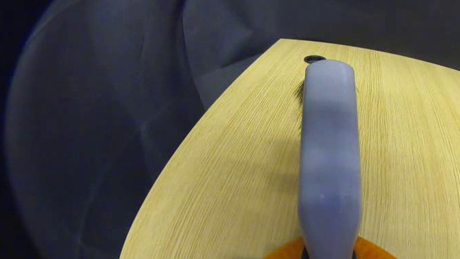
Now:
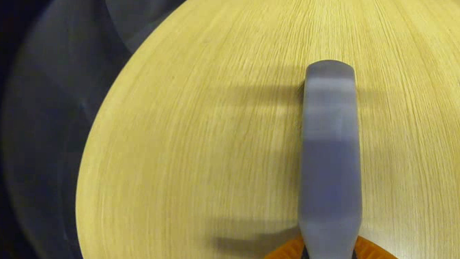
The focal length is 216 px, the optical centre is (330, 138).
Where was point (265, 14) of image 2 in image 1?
hidden
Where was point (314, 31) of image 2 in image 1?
[389, 121]
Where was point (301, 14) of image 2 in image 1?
[375, 100]
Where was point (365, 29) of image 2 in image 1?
[427, 122]
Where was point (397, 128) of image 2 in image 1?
[453, 208]
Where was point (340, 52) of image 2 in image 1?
[412, 144]
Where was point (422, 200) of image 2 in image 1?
out of view
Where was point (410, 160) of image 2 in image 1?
out of view
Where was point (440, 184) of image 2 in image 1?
out of view
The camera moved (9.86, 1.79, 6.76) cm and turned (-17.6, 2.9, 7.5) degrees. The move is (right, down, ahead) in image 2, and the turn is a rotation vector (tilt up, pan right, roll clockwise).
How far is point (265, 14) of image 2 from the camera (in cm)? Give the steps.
Match in image 1: hidden, so can't triangulate
Estimated depth ≈ 30.1 cm
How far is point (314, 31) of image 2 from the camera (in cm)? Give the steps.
Match in image 1: (389, 121)
Lens distortion: too large to triangulate
Estimated depth ≈ 28.0 cm
